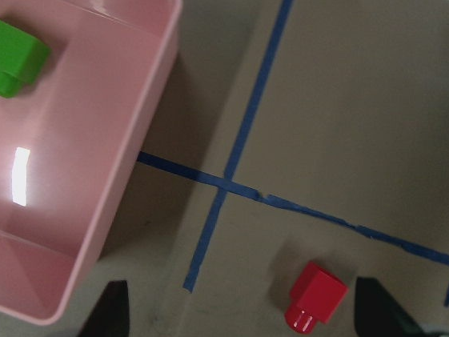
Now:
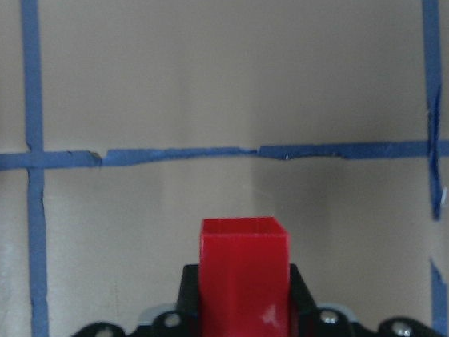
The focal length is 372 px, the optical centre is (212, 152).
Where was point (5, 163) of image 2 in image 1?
[206, 179]
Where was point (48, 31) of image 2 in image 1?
[260, 112]
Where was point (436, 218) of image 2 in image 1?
[446, 305]
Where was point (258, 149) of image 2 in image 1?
[356, 226]
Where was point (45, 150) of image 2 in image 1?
[232, 180]
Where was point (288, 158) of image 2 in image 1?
[371, 237]
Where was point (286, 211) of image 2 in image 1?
[358, 268]
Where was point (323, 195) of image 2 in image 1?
[384, 267]
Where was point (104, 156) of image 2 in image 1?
[265, 197]
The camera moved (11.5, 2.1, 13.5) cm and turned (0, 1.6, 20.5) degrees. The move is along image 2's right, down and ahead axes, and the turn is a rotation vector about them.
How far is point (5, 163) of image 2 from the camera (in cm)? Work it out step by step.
Match in image 1: (206, 179)
Lens distortion: small
Corrected for the turn = (206, 179) rotated by (0, -1.6, -20.5) degrees = (206, 181)
Disparity in x = 206 - 5 = 201 px
Pixels from centre = 206 - 212 = -6 px
Depth = (focal length * move right - pixels from centre * move ahead) / disparity = (372 * 11.5 - (-6) * 13.5) / 201 = (4278 - (-81)) / 201 = 4359 / 201 = 21.7 cm
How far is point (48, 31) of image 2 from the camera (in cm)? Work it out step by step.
Match in image 1: (260, 112)
Lens distortion: small
Corrected for the turn = (260, 112) rotated by (0, -1.6, -20.5) degrees = (233, 100)
Disparity in x = 233 - 48 = 185 px
Pixels from centre = 233 - 212 = 21 px
Depth = (focal length * move right - pixels from centre * move ahead) / disparity = (372 * 11.5 - 21 * 13.5) / 185 = (4278 - 283.5) / 185 = 3994.5 / 185 = 21.6 cm
